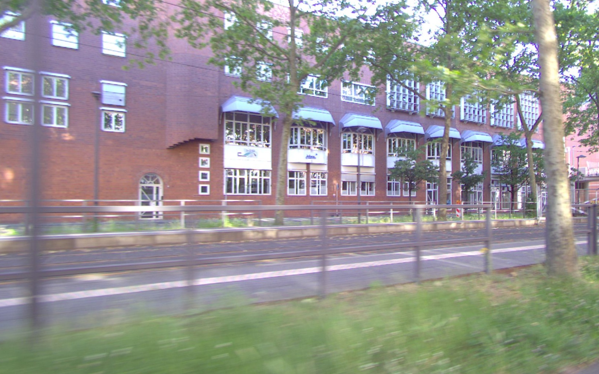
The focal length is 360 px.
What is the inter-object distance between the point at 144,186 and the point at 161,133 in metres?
6.67

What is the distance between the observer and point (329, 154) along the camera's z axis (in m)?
33.3

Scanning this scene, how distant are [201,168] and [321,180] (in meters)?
11.5

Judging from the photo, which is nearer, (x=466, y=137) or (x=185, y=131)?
(x=185, y=131)

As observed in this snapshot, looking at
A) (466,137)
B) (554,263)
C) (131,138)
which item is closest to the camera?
(554,263)

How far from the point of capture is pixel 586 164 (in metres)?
56.2

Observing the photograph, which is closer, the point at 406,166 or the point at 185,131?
the point at 185,131

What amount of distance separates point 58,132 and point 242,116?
1446cm

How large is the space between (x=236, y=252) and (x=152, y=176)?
25.7m

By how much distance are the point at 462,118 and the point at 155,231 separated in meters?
39.1

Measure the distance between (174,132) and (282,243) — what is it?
61.5 feet

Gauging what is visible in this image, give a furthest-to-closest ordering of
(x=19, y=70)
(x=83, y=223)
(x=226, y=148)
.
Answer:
(x=226, y=148) → (x=83, y=223) → (x=19, y=70)

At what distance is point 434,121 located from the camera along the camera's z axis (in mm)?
39432

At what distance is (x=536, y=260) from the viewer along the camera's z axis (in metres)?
5.56

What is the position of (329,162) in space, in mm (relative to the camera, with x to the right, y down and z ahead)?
(2775, -2200, 33259)

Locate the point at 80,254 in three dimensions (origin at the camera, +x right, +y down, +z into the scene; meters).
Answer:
(-5.18, 1.55, 8.87)

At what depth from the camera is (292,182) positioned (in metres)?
31.6

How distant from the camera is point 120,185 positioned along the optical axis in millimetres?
25797

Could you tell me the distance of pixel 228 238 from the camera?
1188 centimetres

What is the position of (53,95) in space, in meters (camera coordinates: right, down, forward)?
(-15.77, -5.67, 24.23)

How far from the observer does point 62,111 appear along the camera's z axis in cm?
2517

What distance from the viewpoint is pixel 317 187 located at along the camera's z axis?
32861 mm

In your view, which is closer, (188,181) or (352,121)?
(188,181)
